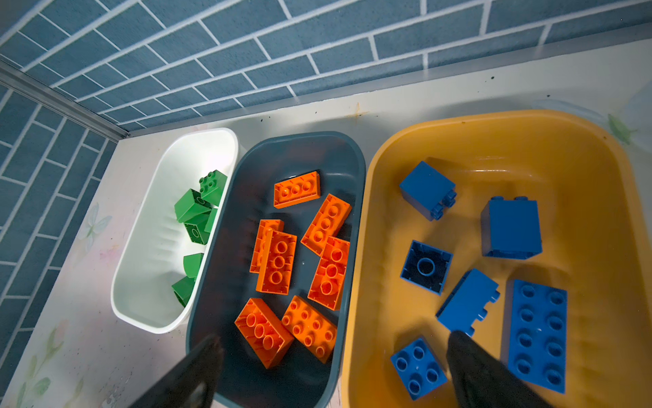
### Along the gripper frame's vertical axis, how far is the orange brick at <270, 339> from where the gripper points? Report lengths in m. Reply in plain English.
The gripper's vertical error to the orange brick at <270, 339>, expressed in its own frame, is 0.135 m down.

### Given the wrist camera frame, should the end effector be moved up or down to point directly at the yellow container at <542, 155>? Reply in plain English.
Head up to aim at the yellow container.

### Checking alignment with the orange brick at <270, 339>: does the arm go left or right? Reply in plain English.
Should be left.

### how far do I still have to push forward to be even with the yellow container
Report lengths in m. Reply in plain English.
0.127 m from the fingertips.

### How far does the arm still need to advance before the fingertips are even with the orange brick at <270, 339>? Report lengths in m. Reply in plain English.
The orange brick at <270, 339>: 0.101 m.

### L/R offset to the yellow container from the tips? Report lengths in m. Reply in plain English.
Something like 0.177 m right.

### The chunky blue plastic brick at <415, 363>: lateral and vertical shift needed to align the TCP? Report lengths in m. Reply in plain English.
0.070 m right and 0.098 m down in the gripper's own frame.

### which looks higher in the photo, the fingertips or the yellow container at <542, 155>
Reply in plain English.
The yellow container at <542, 155> is higher in the photo.

